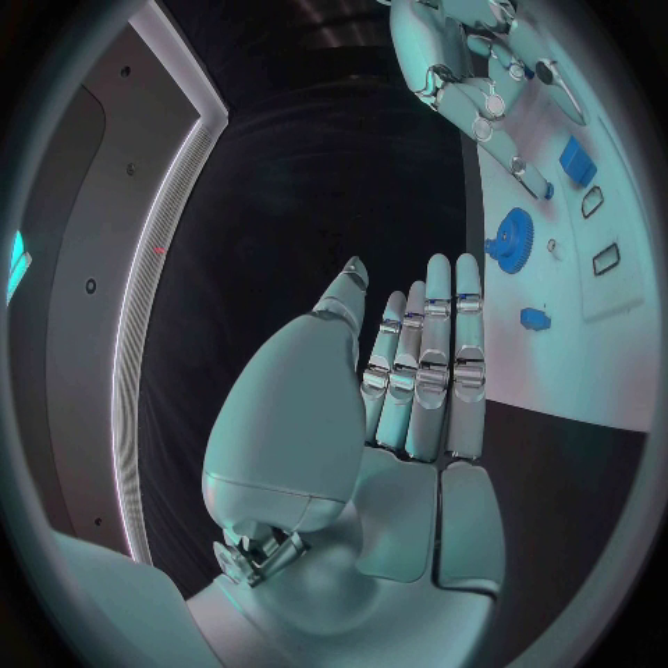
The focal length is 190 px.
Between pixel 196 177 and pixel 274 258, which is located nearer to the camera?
pixel 274 258

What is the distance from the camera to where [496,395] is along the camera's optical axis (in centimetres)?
16.3

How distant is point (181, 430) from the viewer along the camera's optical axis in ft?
2.189

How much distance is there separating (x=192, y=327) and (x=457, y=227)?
1.094 m

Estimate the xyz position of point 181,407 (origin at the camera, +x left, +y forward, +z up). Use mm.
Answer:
(728, 679, -267)

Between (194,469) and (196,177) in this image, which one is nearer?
(194,469)

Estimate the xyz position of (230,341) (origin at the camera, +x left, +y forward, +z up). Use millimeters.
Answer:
(406, 649, -18)

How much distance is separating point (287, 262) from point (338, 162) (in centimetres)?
39.0

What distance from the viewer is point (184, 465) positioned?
2.116 feet

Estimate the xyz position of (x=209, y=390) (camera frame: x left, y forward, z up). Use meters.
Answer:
(0.519, 0.651, -0.177)

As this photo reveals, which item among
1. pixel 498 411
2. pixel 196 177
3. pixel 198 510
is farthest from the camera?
pixel 196 177

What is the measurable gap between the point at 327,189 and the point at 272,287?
1.163 ft

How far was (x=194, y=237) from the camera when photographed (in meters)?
0.781

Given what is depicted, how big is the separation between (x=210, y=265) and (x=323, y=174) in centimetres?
57.9

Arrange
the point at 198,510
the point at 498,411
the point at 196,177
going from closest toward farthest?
the point at 498,411 → the point at 198,510 → the point at 196,177

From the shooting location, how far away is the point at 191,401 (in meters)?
0.669

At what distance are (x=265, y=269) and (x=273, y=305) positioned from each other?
0.401ft

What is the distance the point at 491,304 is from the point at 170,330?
1.194m

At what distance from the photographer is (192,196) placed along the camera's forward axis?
0.850 m

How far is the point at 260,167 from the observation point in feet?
2.372

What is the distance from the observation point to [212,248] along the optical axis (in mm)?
730

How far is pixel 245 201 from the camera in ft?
2.344

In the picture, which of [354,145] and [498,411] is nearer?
[498,411]
